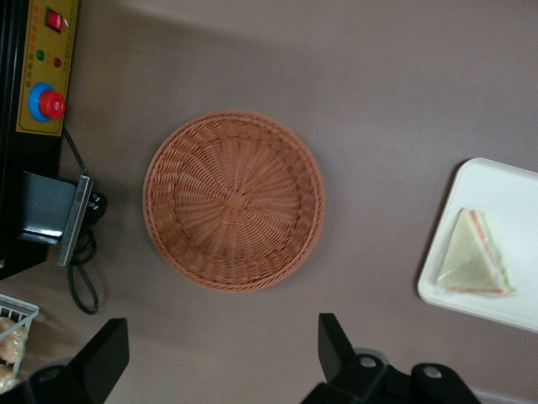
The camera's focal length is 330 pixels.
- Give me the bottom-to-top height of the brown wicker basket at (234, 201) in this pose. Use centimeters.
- 5.3 cm
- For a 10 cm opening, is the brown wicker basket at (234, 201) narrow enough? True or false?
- False
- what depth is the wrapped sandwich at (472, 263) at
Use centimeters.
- 57.5 cm
